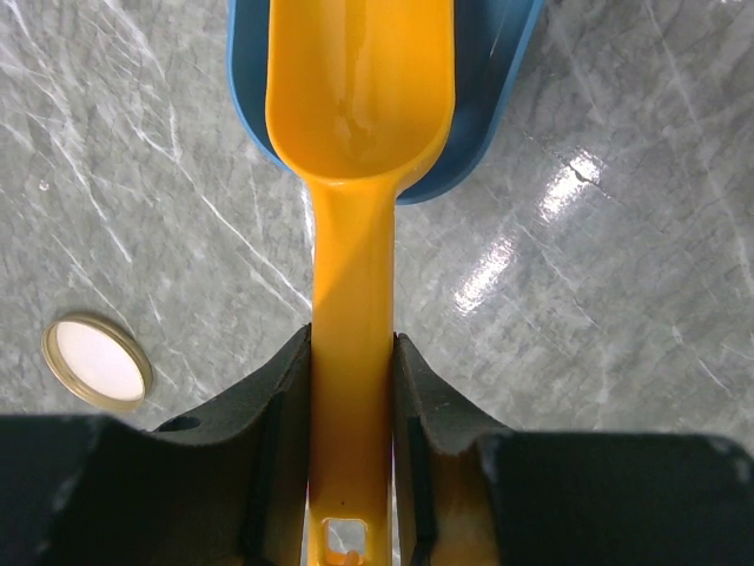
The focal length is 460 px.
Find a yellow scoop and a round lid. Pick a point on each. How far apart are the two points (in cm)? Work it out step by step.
Yellow scoop: at (359, 73), depth ≈ 12.3 cm
Round lid: at (92, 354), depth ≈ 34.0 cm
Offset in the image plane ≈ 23.3 cm
Depth offset = 34.0 - 12.3 = 21.7 cm
Straight-line distance = sqrt(offset in the image plane^2 + depth offset^2) = sqrt(23.3^2 + 21.7^2) = 31.8 cm
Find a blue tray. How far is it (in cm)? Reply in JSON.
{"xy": [493, 28], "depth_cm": 17.4}
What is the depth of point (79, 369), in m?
0.36
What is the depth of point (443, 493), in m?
0.05
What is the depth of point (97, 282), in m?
0.31
